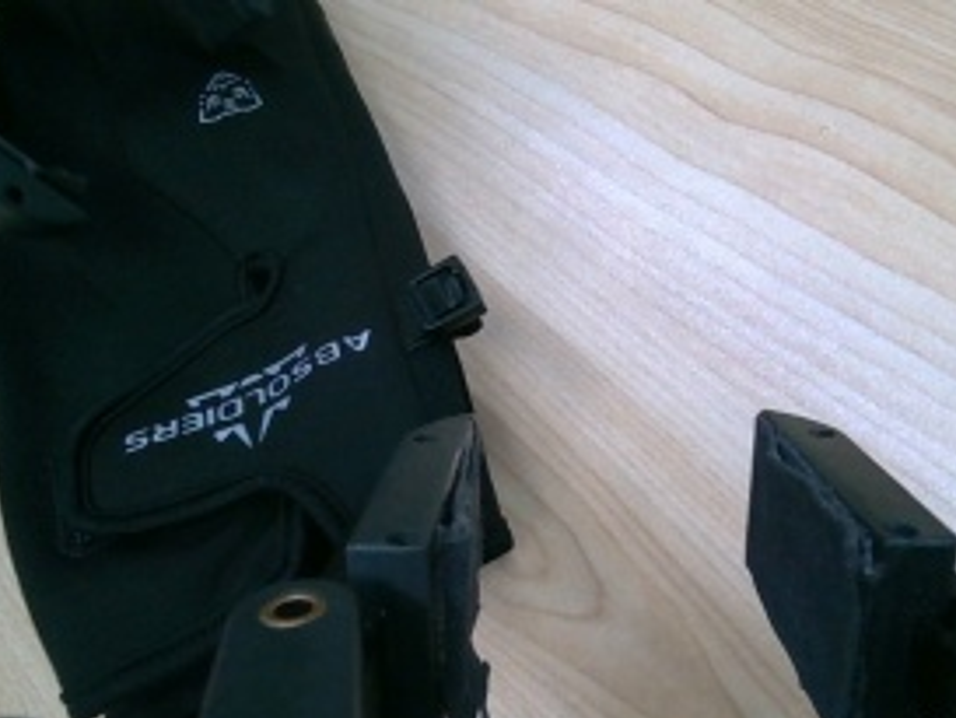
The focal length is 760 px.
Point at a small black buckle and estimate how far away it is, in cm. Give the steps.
Position in the image: (446, 306)
Endpoints: (439, 263), (454, 338)
Size in pixels = sqrt((454 - 439)**2 + (338 - 263)**2) = 76 px
Real size ~ 1.5 cm
Distance from the camera = focal length * real size / size in pixels = 760 * 1.5 / 76 = 15.0 cm
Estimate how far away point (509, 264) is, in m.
0.183
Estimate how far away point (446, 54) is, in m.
0.211
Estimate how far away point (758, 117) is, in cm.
18.7
